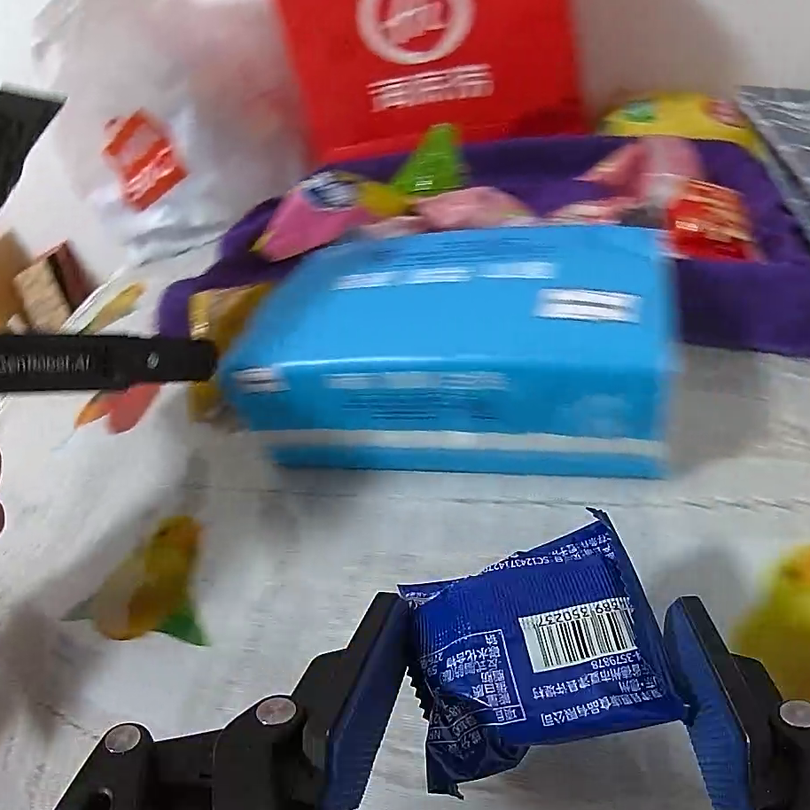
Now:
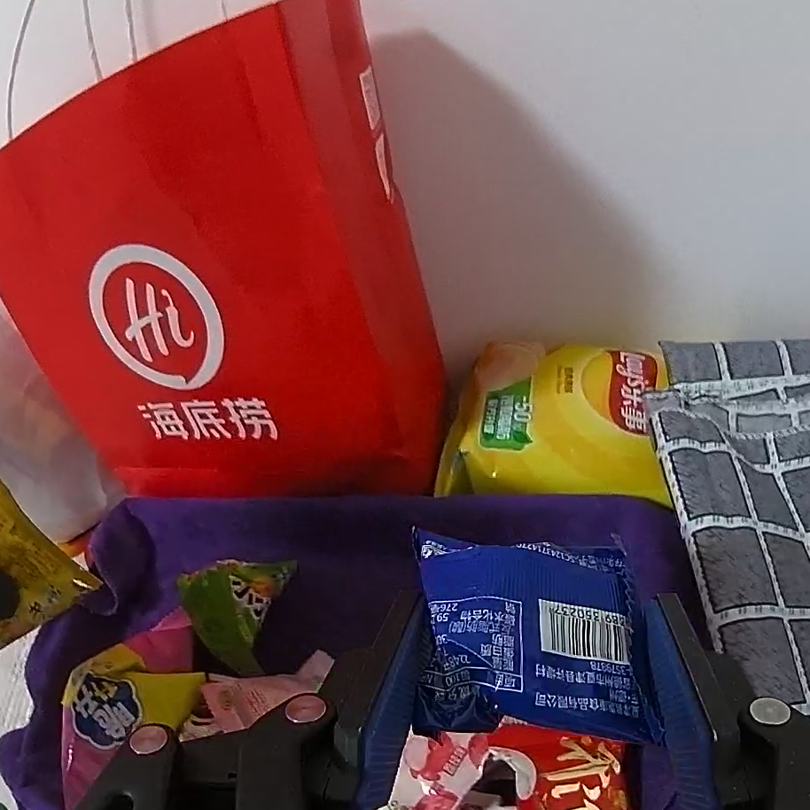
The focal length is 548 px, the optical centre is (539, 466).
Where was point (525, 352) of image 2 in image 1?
[648, 92]
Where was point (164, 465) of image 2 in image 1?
[372, 134]
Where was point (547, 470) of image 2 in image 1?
[678, 129]
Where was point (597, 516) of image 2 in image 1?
[705, 146]
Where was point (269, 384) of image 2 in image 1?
[497, 51]
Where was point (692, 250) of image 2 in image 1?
[757, 39]
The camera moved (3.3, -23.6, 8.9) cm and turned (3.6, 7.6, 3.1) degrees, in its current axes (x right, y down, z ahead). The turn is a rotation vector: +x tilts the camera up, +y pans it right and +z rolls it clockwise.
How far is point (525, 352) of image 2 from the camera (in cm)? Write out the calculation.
In image 1: (648, 92)
Lens distortion: too large to triangulate
Depth ~ 32.8 cm
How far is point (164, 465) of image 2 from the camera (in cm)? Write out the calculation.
In image 1: (372, 134)
Lens distortion: too large to triangulate
Depth ~ 27.9 cm
